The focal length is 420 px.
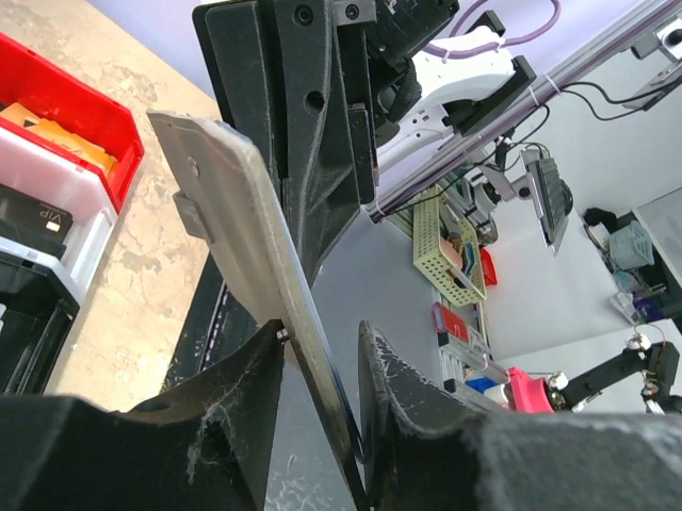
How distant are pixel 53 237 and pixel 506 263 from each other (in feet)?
10.760

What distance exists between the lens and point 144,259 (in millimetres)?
510

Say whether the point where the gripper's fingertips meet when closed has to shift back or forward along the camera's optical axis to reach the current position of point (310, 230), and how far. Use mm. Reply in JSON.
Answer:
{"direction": "forward", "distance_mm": 23}

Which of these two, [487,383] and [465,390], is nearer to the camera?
[465,390]

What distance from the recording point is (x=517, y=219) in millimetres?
3392

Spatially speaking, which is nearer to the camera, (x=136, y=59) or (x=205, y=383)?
(x=205, y=383)

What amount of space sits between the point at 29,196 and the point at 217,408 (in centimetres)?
48.1

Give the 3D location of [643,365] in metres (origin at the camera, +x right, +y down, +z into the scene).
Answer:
(0.605, 0.217, 0.835)

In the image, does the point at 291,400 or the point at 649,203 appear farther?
the point at 649,203

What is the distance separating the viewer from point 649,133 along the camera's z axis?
247.1cm

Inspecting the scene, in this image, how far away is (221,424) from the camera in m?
0.070

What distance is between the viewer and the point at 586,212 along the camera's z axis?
9.637ft

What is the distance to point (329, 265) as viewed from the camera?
0.768 meters

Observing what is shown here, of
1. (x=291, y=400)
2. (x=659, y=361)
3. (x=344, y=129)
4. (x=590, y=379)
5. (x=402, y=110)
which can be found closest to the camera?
(x=344, y=129)

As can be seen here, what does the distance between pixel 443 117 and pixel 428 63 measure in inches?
6.10

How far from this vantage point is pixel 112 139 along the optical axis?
0.523 meters

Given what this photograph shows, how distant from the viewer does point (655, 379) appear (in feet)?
2.619

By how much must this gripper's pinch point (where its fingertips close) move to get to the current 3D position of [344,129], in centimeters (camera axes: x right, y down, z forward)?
(0.7, -8.3, 3.8)

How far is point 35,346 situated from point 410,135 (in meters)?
0.465

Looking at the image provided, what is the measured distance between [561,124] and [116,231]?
2.656 m

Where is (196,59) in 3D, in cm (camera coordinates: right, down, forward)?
(-27.3, -36.5, 75.0)

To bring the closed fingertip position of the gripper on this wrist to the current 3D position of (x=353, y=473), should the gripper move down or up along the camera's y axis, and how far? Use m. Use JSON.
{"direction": "down", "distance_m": 0.038}

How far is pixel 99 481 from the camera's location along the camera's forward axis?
0.136 ft

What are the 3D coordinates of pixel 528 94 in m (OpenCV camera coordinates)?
(0.332, -0.302, 0.752)

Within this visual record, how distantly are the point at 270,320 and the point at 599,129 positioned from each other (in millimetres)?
2936

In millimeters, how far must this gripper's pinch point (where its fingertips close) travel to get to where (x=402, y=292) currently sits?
778

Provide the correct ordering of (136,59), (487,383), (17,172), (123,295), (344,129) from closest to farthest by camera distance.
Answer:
(344,129)
(17,172)
(123,295)
(136,59)
(487,383)
